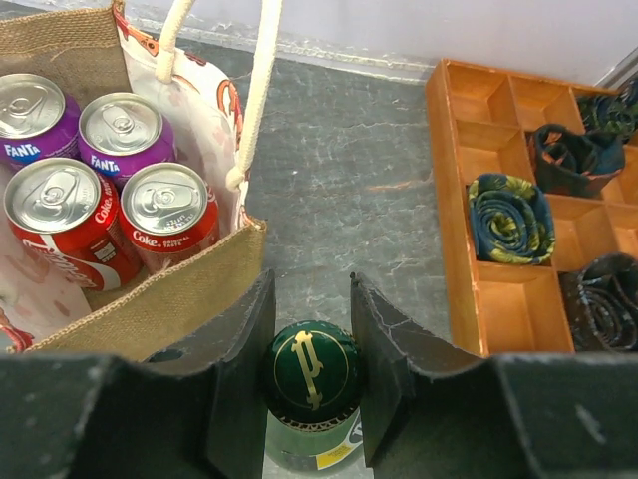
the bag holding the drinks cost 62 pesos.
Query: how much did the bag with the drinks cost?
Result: the bag cost 62 pesos.
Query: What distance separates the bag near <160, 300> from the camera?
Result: 21.6 cm
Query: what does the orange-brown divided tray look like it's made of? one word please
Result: wood
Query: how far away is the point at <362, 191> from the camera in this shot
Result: 42.2 cm
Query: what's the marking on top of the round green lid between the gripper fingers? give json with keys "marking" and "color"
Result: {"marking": "curvy symbol or lettering", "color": "gold"}
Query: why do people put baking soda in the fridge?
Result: to absorb bad smells
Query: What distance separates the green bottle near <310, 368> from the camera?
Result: 10.4 cm
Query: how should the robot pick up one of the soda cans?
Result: grip it gently around the sides and lift it straight up so it doesn't get dented.
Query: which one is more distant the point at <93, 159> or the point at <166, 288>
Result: The point at <93, 159>
